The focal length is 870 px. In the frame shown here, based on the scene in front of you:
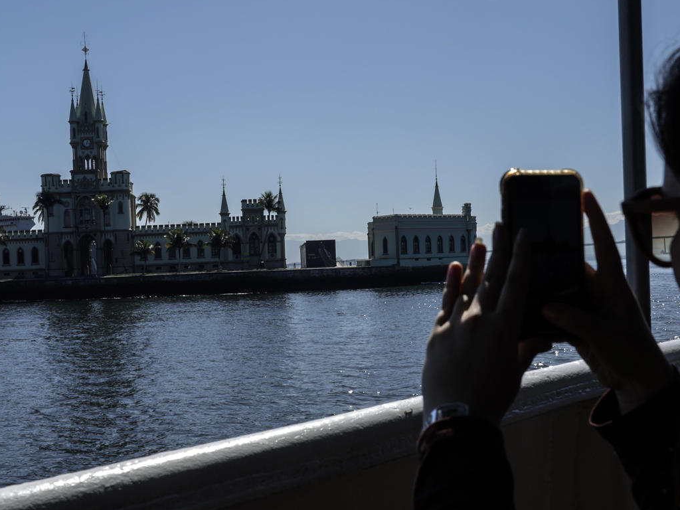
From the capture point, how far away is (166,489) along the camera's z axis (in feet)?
3.67

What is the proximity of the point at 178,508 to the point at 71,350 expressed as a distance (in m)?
34.0

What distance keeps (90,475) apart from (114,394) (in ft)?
79.4

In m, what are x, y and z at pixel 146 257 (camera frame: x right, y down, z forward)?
(-15.89, 0.20, 71.56)

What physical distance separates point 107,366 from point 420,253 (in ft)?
167

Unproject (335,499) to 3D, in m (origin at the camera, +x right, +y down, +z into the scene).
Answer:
(-0.01, 0.39, 1.37)

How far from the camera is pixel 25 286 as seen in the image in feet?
193

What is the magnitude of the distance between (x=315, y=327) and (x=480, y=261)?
39414mm

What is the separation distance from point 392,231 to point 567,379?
74.7 meters

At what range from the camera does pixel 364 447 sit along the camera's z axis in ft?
4.50

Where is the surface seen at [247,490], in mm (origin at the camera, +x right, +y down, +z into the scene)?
(-130, 331, 1212)

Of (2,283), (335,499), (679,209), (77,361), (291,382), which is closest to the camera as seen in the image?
(679,209)

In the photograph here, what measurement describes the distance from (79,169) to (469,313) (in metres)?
76.0

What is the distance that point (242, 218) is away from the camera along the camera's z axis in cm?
7487

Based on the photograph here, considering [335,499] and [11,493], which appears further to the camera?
[335,499]

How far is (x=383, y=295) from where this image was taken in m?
63.5

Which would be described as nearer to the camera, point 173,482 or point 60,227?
point 173,482

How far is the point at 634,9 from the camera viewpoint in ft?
9.29

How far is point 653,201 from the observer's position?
2.24ft

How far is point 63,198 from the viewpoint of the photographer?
71.2 metres

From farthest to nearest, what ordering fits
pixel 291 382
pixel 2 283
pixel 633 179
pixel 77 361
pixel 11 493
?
pixel 2 283
pixel 77 361
pixel 291 382
pixel 633 179
pixel 11 493

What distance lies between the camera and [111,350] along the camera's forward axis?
1301 inches
